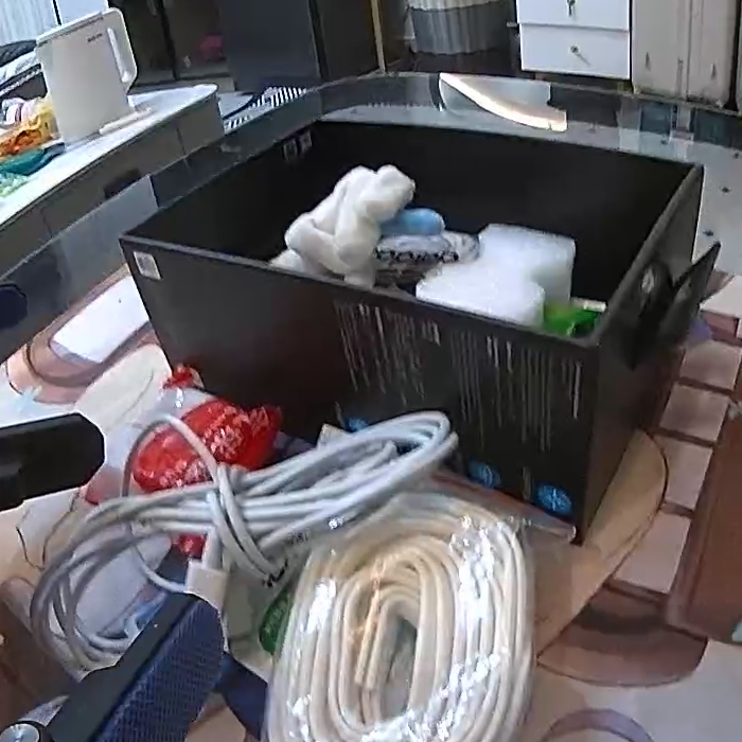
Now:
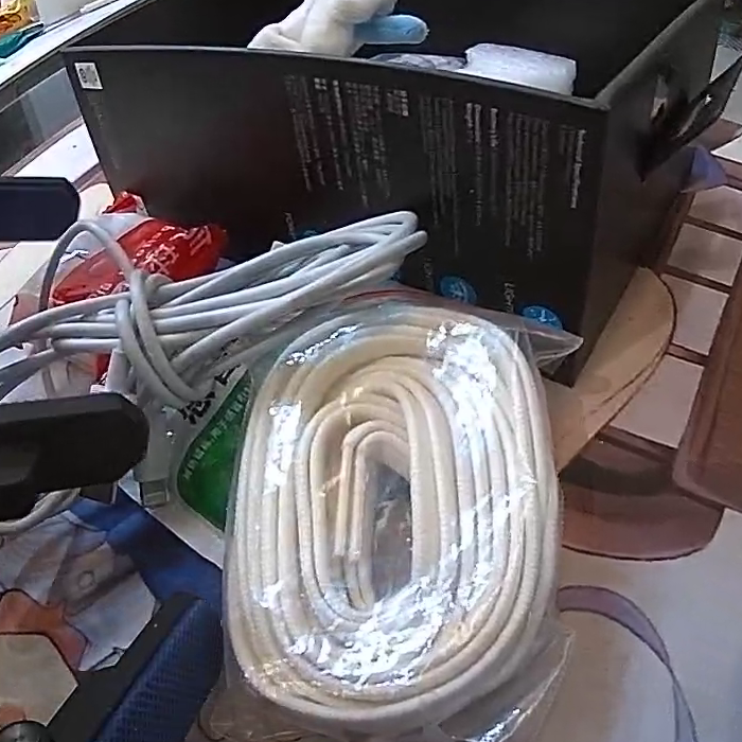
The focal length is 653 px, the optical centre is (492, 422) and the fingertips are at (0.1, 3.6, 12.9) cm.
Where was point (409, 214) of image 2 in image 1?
[442, 416]
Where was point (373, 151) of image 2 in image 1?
[410, 365]
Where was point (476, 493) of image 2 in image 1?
[466, 651]
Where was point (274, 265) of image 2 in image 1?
[333, 462]
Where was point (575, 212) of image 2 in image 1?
[576, 422]
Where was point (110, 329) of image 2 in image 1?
[202, 516]
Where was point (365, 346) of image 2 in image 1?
[397, 527]
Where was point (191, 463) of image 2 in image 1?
[271, 621]
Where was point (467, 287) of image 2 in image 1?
[491, 471]
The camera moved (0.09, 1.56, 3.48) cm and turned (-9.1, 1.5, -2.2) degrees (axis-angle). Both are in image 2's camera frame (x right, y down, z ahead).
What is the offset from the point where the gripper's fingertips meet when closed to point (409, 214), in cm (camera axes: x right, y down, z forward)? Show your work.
In image 1: (442, 416)
Lens distortion: too large to triangulate
Depth by eye ≈ 13.2 cm
Right of the camera ≈ -1.7 cm
Down from the camera ≈ -4.4 cm
From the fingertips = (right, down, depth) − fingertips = (-1.7, -4.4, 13.2) − (0.1, 3.6, 12.9) = (-1.8, -8.0, 0.3) cm
Would the fingertips close on that exact spot? no
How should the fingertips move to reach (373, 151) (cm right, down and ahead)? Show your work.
In image 1: (410, 365)
Lens distortion: too large to triangulate
Depth by eye ≈ 12.9 cm
Right of the camera ≈ -2.5 cm
Down from the camera ≈ -5.8 cm
From the fingertips = (right, down, depth) − fingertips = (-2.5, -5.8, 12.9) − (0.1, 3.6, 12.9) = (-2.6, -9.4, 0.0) cm
Would the fingertips close on that exact spot? no
